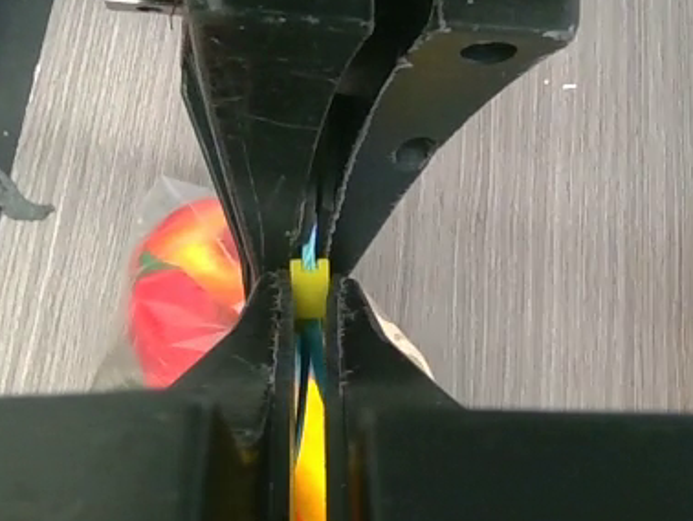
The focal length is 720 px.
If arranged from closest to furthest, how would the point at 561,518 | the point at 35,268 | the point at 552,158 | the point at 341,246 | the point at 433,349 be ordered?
1. the point at 561,518
2. the point at 341,246
3. the point at 35,268
4. the point at 433,349
5. the point at 552,158

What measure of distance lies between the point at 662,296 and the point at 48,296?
0.380 m

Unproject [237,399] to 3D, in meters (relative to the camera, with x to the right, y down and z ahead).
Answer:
(-0.013, 0.016, 0.084)

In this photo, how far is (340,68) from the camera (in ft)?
0.325

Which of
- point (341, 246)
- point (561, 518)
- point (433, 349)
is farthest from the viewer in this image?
point (433, 349)

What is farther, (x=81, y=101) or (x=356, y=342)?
(x=81, y=101)

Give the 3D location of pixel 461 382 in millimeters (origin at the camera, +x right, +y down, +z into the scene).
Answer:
(67, 71, 430)

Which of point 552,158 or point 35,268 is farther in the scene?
point 552,158

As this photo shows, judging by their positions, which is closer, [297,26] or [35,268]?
[297,26]

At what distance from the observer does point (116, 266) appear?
385 millimetres

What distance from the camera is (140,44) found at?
406mm

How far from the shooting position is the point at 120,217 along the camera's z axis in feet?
1.276

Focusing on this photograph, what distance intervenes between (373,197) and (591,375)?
359 mm

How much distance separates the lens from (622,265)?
0.475m

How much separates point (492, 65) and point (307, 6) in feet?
0.101

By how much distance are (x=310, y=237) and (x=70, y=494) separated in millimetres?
112

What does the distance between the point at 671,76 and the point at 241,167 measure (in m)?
0.478

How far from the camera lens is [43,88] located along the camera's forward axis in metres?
0.388

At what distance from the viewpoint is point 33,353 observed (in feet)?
1.204

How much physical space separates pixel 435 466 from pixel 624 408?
45.9cm

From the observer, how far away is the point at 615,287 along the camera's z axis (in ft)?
1.543

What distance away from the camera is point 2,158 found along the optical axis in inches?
15.00

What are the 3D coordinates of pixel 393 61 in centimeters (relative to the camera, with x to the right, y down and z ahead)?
(0.7, -2.9, 10.4)
